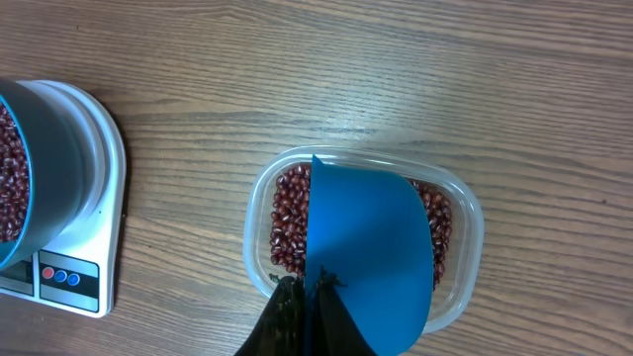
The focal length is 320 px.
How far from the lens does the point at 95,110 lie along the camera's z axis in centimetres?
29.3

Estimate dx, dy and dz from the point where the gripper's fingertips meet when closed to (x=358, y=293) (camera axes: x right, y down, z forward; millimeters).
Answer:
(14, 1, 4)

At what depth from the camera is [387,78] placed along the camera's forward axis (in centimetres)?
27.8

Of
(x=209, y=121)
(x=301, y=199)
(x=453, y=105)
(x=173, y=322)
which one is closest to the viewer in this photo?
(x=301, y=199)

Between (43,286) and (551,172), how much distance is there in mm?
489

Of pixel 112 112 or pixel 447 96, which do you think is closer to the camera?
pixel 447 96

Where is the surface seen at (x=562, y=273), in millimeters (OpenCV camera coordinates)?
(211, 82, 269)

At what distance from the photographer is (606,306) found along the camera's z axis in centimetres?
26.6

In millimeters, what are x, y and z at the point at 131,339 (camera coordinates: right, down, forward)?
(-190, 170, 330)

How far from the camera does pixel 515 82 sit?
264 mm

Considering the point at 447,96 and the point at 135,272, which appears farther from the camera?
the point at 135,272

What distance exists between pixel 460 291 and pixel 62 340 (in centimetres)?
40.2

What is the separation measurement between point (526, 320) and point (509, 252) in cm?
6.2

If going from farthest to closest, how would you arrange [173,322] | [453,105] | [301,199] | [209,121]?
[173,322] → [209,121] → [453,105] → [301,199]

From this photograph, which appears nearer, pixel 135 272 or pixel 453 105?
pixel 453 105

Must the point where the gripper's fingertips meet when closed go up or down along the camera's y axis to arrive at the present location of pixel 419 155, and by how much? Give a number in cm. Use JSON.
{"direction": "up", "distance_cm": 5.3}

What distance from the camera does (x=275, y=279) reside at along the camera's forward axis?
0.240 metres

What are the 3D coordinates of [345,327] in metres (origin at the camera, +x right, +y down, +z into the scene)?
(0.006, 0.030, 0.063)

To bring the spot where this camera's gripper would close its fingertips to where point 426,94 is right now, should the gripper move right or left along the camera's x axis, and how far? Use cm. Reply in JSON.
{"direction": "right", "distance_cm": 9.7}

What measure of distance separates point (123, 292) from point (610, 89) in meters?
0.480

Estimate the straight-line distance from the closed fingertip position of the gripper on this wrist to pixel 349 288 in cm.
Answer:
1.2

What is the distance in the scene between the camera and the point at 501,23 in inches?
10.35

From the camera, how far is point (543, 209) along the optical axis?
268mm

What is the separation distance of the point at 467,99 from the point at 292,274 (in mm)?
207

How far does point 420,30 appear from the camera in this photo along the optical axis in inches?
10.70

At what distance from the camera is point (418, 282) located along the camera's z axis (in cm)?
10.6

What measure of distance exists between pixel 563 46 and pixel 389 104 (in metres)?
0.145
